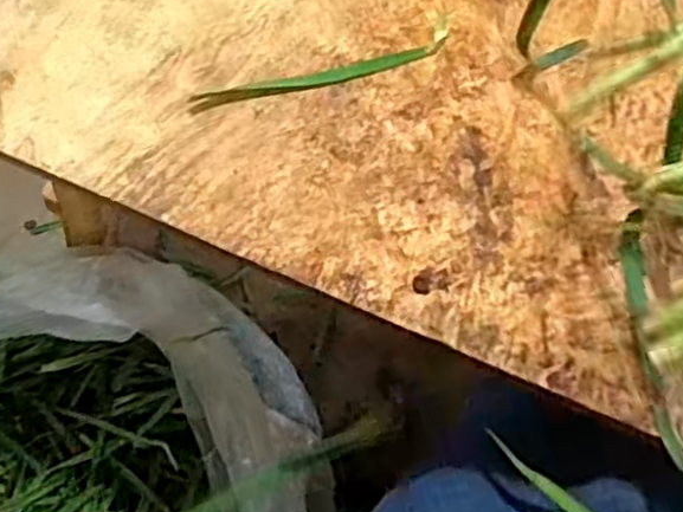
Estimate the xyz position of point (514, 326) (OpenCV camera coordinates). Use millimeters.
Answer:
(75, 29, 377)

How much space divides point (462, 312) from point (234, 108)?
14.7 cm

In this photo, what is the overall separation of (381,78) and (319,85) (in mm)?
35

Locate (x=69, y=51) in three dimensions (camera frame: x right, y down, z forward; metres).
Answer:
(-0.145, -0.108, 0.381)

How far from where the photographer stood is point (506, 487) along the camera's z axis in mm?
430

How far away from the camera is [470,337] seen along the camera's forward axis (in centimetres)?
37.1

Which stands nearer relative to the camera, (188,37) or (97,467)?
(188,37)

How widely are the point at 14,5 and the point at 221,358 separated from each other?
25.9cm

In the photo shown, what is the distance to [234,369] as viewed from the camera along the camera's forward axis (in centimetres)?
52.1

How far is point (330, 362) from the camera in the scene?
2.769ft

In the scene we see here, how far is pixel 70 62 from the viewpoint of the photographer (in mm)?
379

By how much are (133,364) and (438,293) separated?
1.280 ft

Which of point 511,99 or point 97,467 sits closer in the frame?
point 511,99

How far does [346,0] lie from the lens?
1.391 feet

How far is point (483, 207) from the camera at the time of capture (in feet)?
1.294

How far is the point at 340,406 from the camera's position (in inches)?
32.29

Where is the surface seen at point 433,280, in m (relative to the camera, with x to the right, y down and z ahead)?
(0.040, 0.009, 0.375)

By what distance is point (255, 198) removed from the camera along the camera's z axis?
14.73 inches

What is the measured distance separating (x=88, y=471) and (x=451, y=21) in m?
0.493

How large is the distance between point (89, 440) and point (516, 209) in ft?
1.515

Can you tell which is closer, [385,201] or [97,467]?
[385,201]
